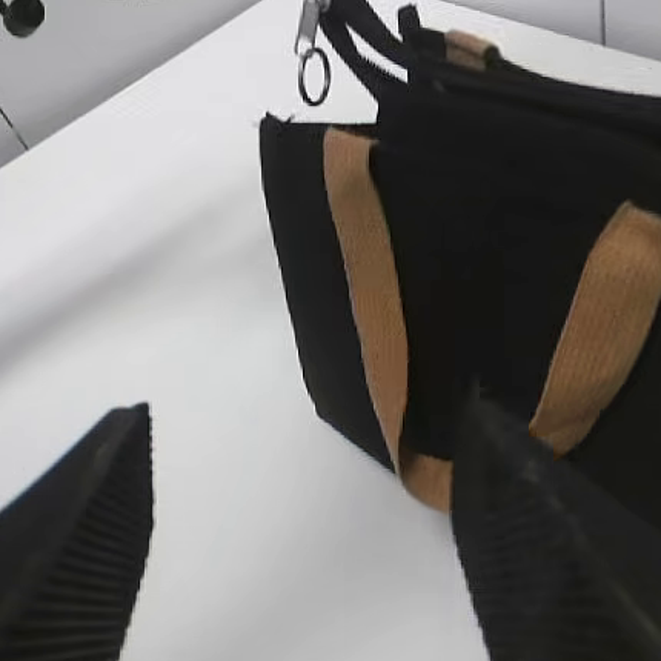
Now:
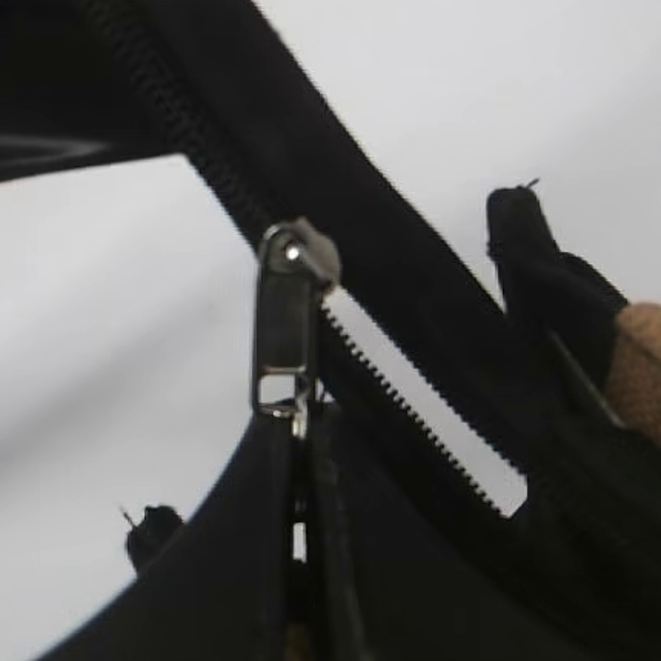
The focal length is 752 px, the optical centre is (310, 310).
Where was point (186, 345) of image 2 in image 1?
[206, 233]
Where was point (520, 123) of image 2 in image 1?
hidden
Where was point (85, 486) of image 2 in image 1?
[142, 315]
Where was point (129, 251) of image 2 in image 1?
[157, 189]
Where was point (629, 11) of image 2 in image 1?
[482, 34]
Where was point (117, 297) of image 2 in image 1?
[151, 215]
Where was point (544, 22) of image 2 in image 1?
hidden
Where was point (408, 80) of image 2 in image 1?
[347, 78]
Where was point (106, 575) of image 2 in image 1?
[165, 354]
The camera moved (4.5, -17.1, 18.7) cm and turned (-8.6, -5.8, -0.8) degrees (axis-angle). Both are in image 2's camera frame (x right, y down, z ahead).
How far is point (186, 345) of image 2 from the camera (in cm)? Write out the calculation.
In image 1: (206, 233)
Lens distortion: small
Without the rotation = (206, 233) rotated by (8.6, 5.8, 0.8) degrees = (283, 116)
Shift in y = 116 - 345 = -229 px
Pixels from centre = 116 - 310 = -194 px
Depth = (focal length * move down - pixels from centre * move ahead) / shift = (752 * (-17.1) - (-194) * 18.7) / (-229) = (-12859.2 - (-3627.8)) / (-229) = -9231.4 / (-229) = 40.3 cm
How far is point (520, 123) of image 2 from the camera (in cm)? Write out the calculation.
In image 1: hidden, so can't triangulate
Estimated depth ~ 39.4 cm
